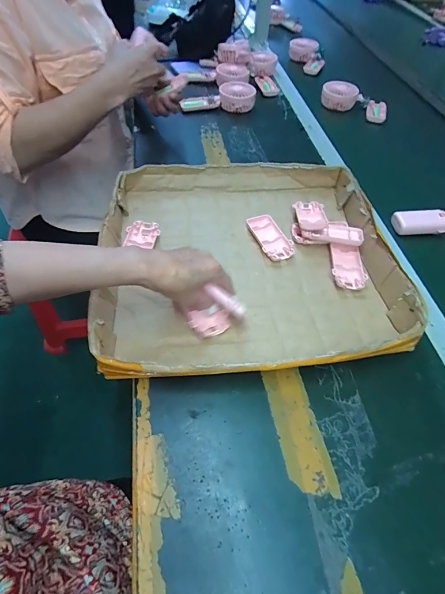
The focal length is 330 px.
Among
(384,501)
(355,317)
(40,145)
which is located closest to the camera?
(384,501)

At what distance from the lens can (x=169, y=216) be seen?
22.59 inches

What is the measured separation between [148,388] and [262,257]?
26.7 cm

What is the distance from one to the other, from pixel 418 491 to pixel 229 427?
0.208 m

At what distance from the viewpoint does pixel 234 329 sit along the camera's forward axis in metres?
0.439

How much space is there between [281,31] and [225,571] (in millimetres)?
1688

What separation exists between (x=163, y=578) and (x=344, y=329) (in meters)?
0.338

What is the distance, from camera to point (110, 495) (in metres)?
0.427

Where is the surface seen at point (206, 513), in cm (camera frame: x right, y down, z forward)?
(-1.6, 21.2, 32.4)

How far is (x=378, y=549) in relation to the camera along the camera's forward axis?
0.318 m

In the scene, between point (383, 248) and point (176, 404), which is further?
point (383, 248)

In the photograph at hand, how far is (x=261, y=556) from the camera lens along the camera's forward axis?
30.7 cm

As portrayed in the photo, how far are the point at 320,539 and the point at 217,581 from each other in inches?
4.04

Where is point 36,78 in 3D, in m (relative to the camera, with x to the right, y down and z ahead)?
(-0.314, -0.370, 0.558)

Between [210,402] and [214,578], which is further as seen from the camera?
[210,402]

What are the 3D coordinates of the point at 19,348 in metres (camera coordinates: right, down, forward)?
(-0.730, 0.184, 1.191)

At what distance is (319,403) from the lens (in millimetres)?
395

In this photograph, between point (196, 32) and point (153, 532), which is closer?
point (153, 532)

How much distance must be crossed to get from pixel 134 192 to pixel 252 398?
409 mm

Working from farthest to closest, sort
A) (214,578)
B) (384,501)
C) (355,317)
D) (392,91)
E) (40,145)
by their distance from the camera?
(392,91)
(40,145)
(355,317)
(384,501)
(214,578)

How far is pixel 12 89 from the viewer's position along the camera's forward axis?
501 mm

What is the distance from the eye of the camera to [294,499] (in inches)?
13.19

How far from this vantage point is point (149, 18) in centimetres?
122.9
